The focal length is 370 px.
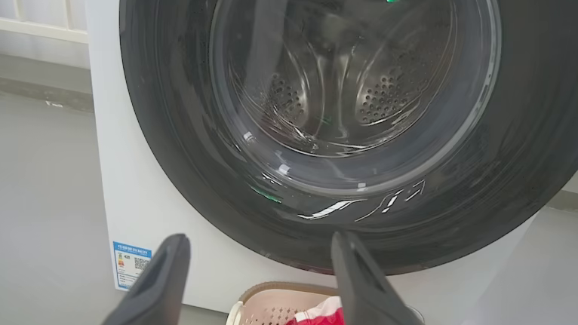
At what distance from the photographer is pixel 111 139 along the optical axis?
505mm

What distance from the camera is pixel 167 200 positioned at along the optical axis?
539 mm

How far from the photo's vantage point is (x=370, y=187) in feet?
1.615

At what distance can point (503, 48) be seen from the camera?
1.291ft

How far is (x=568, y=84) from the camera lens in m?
0.384

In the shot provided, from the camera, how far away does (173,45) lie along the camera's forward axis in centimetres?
42.9

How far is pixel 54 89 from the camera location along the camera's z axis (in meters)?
1.325

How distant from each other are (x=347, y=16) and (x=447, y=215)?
265mm

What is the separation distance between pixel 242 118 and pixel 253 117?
1.6cm

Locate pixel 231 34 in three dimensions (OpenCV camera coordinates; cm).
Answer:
(-6.9, -15.4, 46.3)

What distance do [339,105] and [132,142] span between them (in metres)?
0.286

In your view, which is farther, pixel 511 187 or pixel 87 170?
pixel 87 170

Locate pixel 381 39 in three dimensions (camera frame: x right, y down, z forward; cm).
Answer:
(10.8, -14.1, 45.6)

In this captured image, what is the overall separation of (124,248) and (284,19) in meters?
0.436

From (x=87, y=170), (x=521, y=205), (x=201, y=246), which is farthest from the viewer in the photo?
(x=87, y=170)

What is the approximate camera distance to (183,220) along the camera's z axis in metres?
0.553

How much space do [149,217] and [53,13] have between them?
122.1cm

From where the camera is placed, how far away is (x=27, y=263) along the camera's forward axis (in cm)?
68.9

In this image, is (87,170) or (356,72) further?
(87,170)

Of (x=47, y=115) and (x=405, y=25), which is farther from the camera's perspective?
(x=47, y=115)

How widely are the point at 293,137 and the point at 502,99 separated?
0.812 feet

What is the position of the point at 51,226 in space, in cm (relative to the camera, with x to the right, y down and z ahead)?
(-54.9, 14.6, 79.8)

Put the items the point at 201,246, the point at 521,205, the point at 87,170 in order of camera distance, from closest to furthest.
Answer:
the point at 521,205 < the point at 201,246 < the point at 87,170
